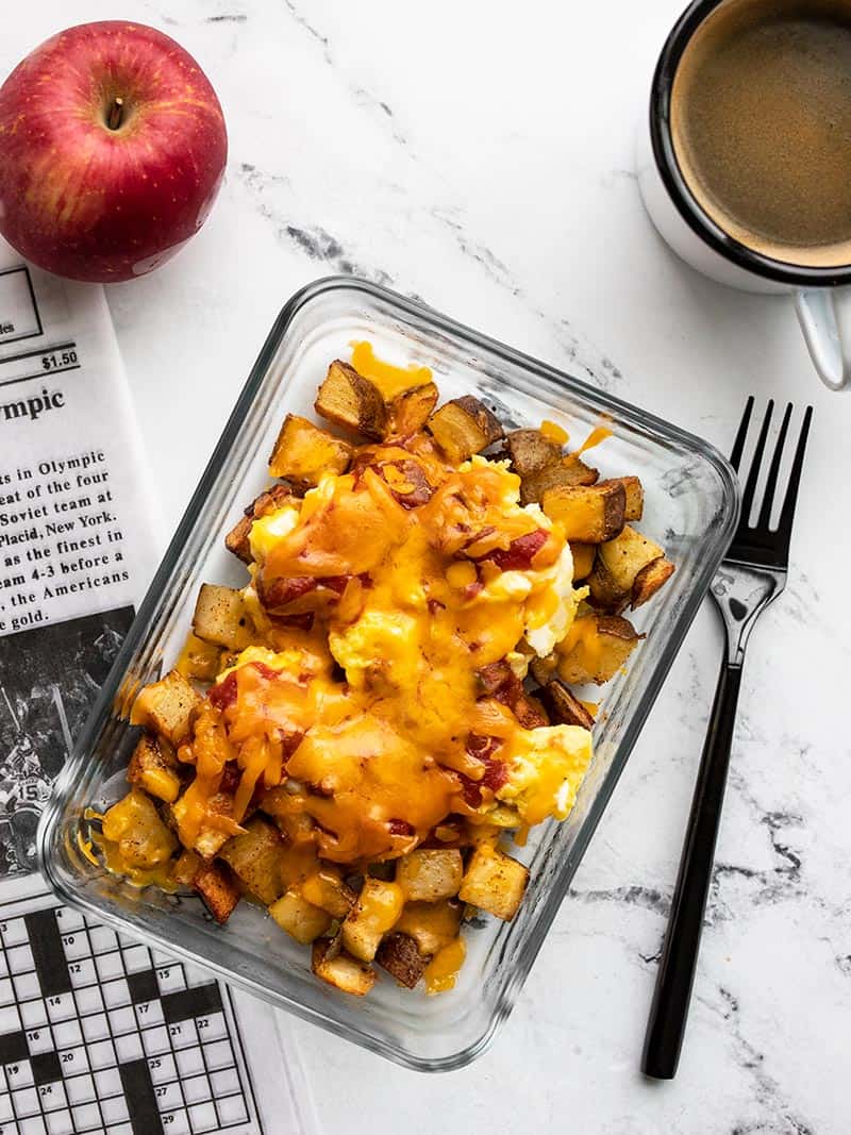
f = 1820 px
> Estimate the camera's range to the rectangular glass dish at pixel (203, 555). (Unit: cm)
52.5 centimetres.
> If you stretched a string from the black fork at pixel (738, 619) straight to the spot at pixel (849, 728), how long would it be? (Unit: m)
0.050 metres.
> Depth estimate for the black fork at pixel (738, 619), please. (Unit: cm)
54.4 centimetres.
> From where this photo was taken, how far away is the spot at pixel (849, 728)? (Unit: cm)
55.5 centimetres.
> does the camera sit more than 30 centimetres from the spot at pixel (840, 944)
Yep.
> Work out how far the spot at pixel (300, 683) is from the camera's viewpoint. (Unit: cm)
48.8 centimetres.
